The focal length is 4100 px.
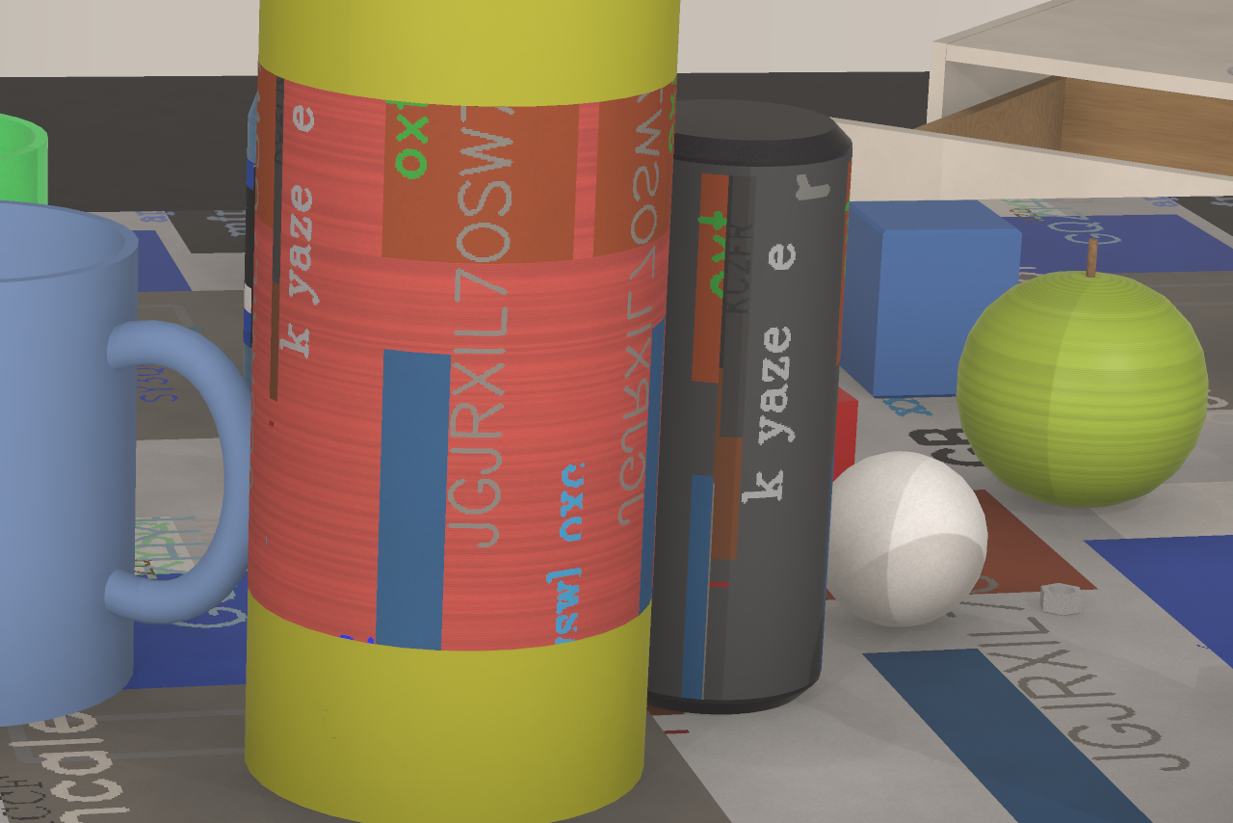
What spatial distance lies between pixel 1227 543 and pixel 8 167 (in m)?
0.334

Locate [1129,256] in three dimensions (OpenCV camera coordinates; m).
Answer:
(0.175, -0.053, 1.396)

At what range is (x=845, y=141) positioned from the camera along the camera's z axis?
918 mm

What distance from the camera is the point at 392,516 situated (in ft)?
2.769

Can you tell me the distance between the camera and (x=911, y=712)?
945 mm

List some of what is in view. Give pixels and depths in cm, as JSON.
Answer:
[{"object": "mug", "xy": [91, 462], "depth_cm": 90.8}, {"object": "can", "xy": [747, 405], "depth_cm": 91.4}]

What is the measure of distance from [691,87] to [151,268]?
4.404m

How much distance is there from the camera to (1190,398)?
1086mm

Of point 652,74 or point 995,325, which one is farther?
point 995,325

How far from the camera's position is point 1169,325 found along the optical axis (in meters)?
1.087

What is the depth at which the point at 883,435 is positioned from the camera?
116.9 centimetres

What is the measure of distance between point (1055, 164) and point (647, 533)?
104.7 cm

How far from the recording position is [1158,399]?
3.535 feet

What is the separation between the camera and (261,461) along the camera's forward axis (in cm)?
86.7

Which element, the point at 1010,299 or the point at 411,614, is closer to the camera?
the point at 411,614

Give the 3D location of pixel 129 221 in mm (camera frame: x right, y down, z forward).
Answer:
(-164, -64, 1383)

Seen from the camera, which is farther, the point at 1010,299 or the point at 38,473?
the point at 1010,299

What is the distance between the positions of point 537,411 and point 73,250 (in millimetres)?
159
